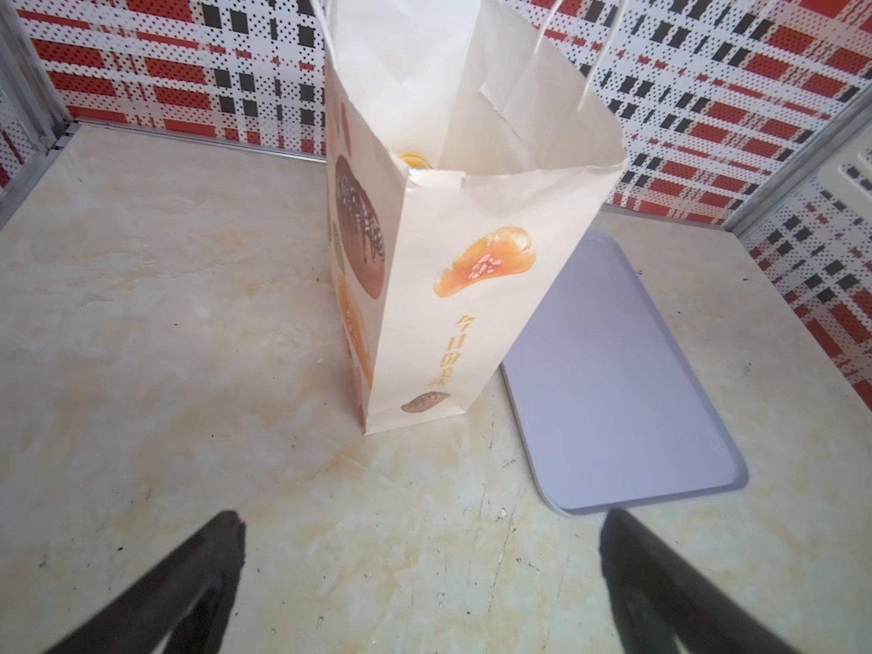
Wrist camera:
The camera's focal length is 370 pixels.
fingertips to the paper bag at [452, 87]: 31 mm to the right, 115 mm up, 311 mm forward.
